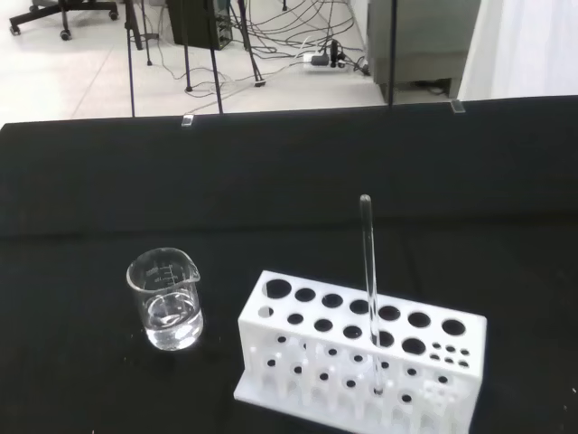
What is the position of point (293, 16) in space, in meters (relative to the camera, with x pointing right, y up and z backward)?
(0.015, 1.266, -3.489)

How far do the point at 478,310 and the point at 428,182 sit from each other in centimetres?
25.6

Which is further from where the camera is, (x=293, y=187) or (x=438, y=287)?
(x=293, y=187)

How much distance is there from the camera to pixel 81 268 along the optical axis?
73.0cm

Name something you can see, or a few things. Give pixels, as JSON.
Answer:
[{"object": "white test tube rack", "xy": [361, 359]}, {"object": "clear glass rod", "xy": [369, 281]}, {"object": "small glass beaker", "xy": [164, 301]}]

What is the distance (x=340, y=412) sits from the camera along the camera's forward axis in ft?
1.79

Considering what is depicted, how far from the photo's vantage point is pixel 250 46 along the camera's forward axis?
2.86m

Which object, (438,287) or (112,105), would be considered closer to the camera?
(438,287)

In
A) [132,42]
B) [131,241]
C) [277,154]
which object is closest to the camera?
[131,241]

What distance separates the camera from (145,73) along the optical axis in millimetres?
2945

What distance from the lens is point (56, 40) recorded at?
11.064ft

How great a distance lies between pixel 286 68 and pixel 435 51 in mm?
843

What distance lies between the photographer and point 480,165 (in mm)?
873

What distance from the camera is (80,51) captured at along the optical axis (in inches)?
126.89

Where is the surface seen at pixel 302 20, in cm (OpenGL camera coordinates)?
(6.5, 122.6, -344.0)

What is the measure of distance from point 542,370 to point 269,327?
0.29m

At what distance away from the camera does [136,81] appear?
2.87m

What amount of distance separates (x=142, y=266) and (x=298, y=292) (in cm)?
17.4
